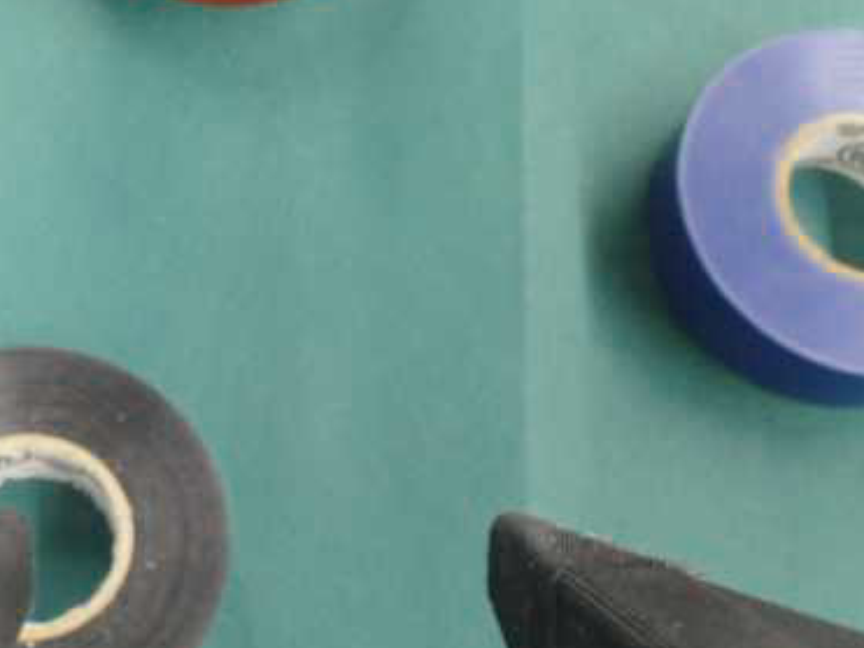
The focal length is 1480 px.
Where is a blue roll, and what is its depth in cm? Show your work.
Location: (858, 106)
Edge pixels: (817, 33), (817, 399)
Size in pixels = 399 − 33 = 366 px
Actual size ≈ 7.2 cm
Distance from the camera = focal length × actual size / size in pixels = 1480 × 7.2 / 366 = 29.1 cm
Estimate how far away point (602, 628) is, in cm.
12.8
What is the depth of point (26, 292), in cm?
28.1
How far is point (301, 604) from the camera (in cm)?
26.9
